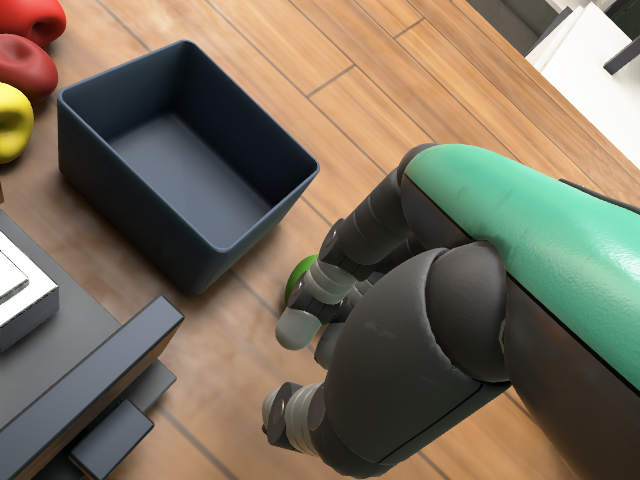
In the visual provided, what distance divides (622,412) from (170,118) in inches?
17.77

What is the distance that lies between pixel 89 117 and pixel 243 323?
206 millimetres

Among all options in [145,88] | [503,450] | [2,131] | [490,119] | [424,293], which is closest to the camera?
[424,293]

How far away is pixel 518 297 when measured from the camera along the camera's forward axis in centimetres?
8.4

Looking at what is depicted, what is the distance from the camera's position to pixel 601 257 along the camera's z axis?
0.076 metres

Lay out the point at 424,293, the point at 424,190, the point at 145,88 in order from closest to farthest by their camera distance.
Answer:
the point at 424,293, the point at 424,190, the point at 145,88

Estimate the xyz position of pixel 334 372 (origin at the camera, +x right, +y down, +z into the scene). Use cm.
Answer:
(0.4, 3.5, 12.0)

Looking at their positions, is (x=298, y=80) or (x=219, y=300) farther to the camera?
(x=298, y=80)

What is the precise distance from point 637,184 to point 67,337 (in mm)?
954

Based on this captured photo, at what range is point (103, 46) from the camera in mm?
455

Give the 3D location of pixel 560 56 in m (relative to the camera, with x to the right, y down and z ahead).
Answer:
(0.536, -0.409, 1.020)

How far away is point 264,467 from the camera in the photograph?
346mm

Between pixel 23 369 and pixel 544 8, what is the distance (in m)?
3.250

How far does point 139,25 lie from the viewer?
0.488 meters

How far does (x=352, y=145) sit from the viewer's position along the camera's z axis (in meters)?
0.552

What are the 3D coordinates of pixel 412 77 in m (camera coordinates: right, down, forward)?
(0.137, -0.241, 0.678)

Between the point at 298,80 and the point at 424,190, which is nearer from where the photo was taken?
the point at 424,190

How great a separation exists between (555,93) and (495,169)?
0.900 m

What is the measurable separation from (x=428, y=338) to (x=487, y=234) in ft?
0.084

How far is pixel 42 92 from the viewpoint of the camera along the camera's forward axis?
37.0cm

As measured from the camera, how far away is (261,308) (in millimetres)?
404

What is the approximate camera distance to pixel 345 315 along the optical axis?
0.223 meters

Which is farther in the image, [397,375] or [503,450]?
[503,450]
